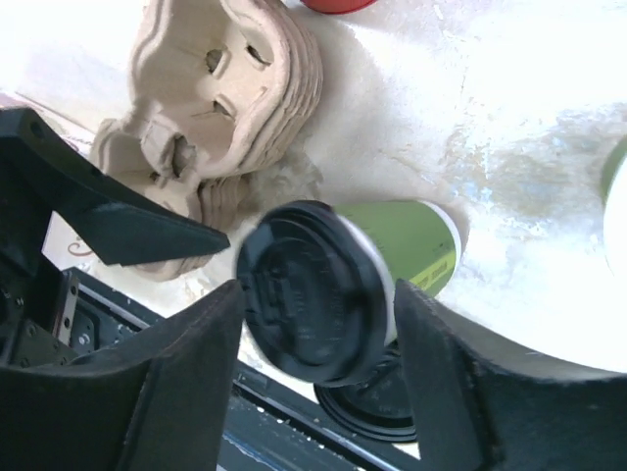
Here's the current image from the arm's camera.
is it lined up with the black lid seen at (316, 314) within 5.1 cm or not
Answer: Yes
